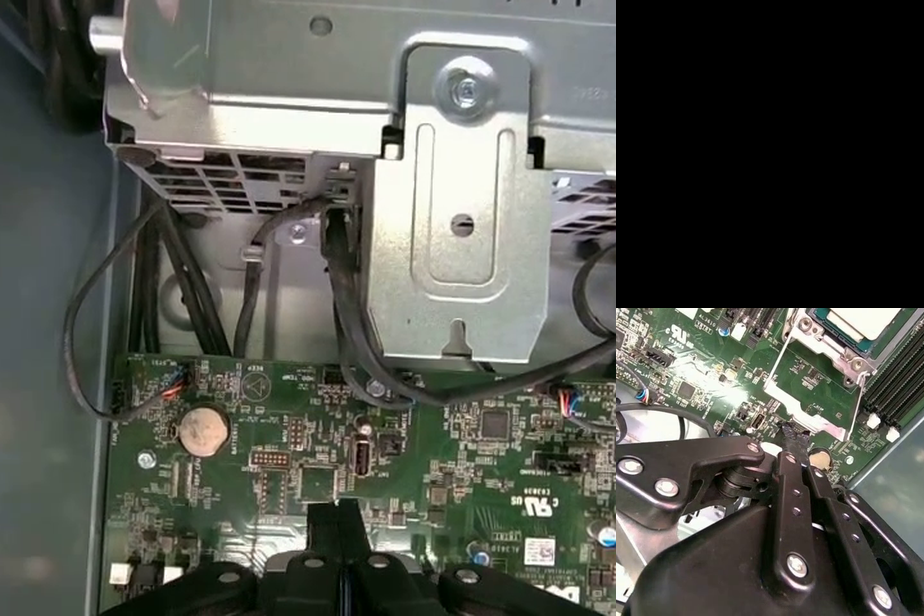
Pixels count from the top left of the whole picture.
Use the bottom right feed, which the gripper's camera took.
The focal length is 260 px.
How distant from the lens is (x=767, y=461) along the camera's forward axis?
126mm

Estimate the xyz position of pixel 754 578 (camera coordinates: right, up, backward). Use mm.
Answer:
(-4, -28, -62)

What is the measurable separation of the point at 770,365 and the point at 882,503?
0.13 meters

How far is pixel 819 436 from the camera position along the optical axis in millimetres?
215

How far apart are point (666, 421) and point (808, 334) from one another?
13.8cm

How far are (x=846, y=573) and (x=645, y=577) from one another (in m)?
0.05

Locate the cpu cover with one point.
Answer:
(817,425)

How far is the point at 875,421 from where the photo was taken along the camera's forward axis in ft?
0.61

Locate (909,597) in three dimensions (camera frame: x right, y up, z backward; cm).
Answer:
(4.7, -4.5, -8.4)

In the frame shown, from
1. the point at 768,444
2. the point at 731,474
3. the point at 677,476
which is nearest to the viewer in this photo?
the point at 677,476

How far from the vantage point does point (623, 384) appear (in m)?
0.20

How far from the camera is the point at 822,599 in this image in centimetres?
6.5

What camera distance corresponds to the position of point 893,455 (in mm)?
207

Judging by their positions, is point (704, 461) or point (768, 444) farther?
point (768, 444)

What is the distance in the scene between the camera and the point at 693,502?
96mm

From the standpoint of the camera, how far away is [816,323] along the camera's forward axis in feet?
0.55

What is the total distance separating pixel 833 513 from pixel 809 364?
12.7 centimetres

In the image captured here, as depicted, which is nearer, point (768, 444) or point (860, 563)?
point (860, 563)
